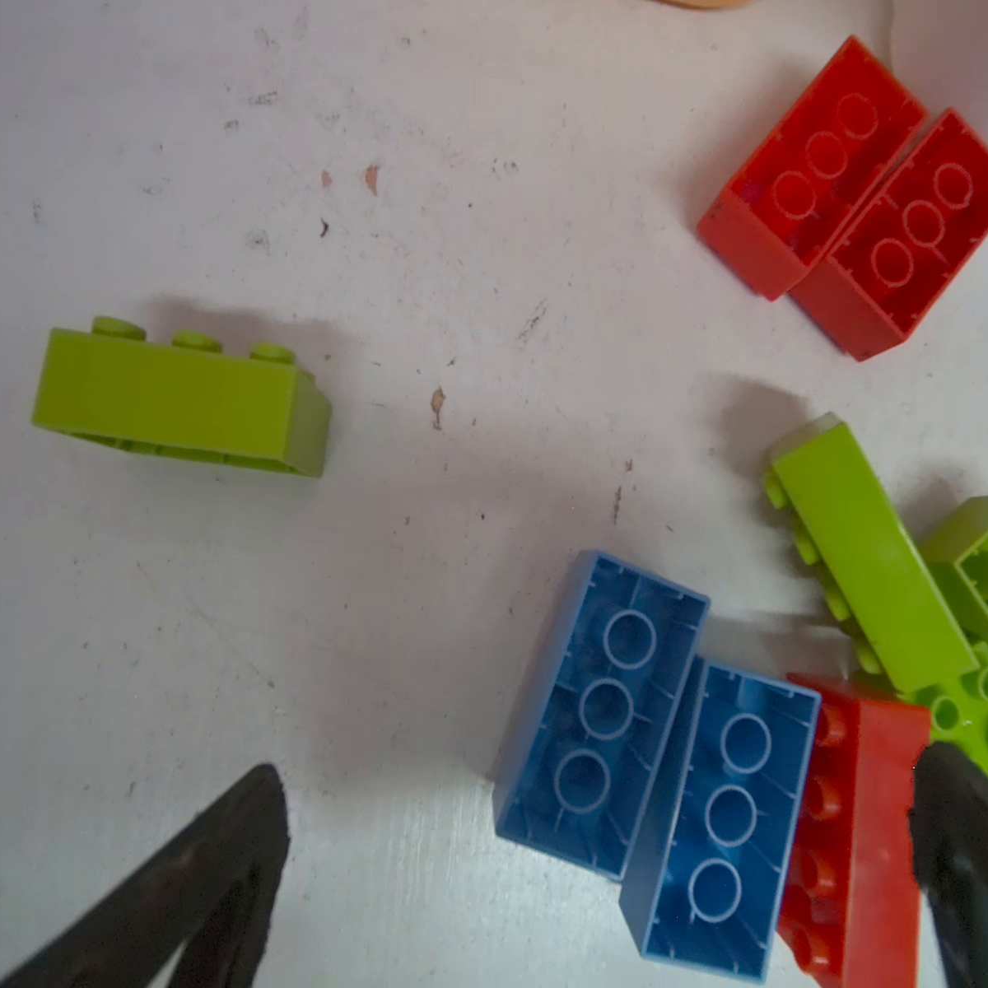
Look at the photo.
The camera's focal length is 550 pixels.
In this photo, the way the red lego at x=781, y=211 must go, left or right, to reach the blue brick at x=589, y=735 is left.
The blue brick at x=589, y=735 is the target; the vertical direction the red lego at x=781, y=211 needs to travel in the image is down.
